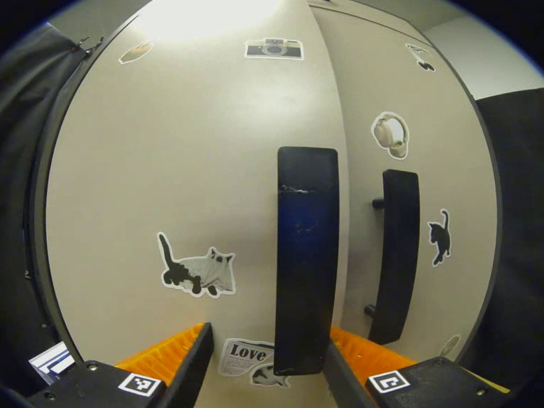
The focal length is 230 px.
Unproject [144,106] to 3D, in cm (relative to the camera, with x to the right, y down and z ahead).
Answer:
(-10.1, -9.4, 14.7)

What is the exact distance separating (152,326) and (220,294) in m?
0.069

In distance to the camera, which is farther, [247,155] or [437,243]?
[437,243]

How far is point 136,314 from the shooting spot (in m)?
0.133

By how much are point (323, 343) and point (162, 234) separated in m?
0.129

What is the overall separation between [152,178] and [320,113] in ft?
0.433

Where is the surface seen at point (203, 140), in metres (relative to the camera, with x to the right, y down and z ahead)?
(-0.047, -0.051, 0.148)

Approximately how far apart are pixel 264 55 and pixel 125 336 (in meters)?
0.299

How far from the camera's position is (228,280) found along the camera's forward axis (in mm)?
141

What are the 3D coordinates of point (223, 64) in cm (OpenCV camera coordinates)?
(-3.8, -13.6, 15.5)

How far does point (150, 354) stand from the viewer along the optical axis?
3.13 inches

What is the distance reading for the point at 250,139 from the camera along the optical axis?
14.9cm

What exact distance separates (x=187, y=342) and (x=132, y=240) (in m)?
0.089

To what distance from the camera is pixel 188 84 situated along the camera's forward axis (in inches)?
5.95

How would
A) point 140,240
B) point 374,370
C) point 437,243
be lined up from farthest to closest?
point 437,243
point 140,240
point 374,370

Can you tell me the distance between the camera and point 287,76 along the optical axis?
0.157 metres

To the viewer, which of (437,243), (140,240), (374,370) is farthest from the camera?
(437,243)

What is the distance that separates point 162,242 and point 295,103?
14.8cm

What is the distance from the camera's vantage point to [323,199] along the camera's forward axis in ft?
0.349

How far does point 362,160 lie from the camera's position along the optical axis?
174 mm

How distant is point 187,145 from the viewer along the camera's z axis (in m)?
0.147

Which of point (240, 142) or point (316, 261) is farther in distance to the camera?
point (240, 142)

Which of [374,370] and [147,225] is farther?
[147,225]
